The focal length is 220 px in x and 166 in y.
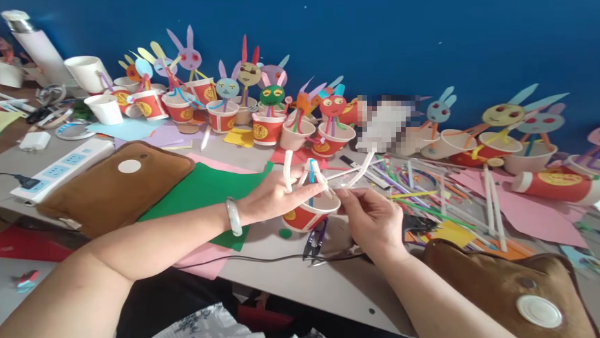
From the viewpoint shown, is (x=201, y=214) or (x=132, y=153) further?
(x=132, y=153)

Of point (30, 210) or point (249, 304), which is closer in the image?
point (30, 210)

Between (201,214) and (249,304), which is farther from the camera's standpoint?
(249,304)

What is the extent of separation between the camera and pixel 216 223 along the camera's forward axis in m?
0.264

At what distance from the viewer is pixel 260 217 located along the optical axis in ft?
0.913

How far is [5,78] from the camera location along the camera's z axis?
0.407 meters

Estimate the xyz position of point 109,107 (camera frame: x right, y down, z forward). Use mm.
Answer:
(-431, -189, 405)

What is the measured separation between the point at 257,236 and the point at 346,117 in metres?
0.368

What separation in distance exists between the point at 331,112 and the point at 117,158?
441 millimetres

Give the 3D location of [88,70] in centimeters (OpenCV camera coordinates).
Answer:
(-46.4, -29.6, 37.9)

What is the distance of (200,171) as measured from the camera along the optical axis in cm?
40.5

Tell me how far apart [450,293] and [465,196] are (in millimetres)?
325

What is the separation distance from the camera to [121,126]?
44.1cm

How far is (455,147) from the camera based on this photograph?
1.885 ft

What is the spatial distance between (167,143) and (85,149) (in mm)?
164

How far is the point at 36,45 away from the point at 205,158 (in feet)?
1.863

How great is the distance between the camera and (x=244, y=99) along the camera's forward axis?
0.510 meters

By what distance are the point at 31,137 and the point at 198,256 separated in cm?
49.6

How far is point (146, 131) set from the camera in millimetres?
455

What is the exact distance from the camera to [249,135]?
53.7 centimetres

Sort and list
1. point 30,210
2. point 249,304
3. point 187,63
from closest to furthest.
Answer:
point 30,210 < point 187,63 < point 249,304

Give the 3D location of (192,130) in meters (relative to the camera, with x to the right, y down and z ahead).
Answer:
(-0.262, -0.126, 0.494)

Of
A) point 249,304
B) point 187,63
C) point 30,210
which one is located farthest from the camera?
point 249,304
